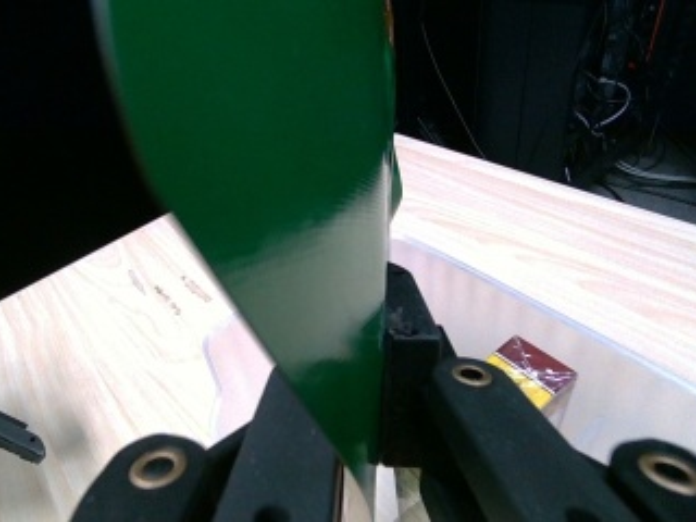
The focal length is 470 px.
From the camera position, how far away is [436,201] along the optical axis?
1.515ft

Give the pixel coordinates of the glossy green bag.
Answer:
(277, 164)

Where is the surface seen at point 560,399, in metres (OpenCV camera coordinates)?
(0.068, 0.044, 0.156)

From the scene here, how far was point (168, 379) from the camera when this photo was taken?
328 millimetres

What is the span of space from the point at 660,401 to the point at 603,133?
144.9 cm

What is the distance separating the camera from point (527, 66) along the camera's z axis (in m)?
1.22

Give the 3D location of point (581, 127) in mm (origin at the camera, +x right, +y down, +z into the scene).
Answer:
(653, -376, 1371)

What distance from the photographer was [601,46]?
4.570 ft

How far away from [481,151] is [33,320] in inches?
50.67

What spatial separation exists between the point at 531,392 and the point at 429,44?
136.2 cm

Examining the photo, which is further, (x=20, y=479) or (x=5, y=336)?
(x=5, y=336)

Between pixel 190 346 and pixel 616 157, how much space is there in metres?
1.56

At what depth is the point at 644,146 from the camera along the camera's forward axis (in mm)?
1573

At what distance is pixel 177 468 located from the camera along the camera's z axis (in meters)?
0.05

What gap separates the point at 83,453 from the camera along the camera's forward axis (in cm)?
29.0

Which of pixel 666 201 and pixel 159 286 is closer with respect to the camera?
pixel 159 286

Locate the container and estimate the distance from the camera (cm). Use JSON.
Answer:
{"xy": [505, 312], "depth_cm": 23.6}

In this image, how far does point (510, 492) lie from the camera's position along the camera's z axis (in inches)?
2.03

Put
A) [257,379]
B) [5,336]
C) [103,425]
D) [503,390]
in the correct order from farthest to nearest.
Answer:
[5,336]
[103,425]
[257,379]
[503,390]
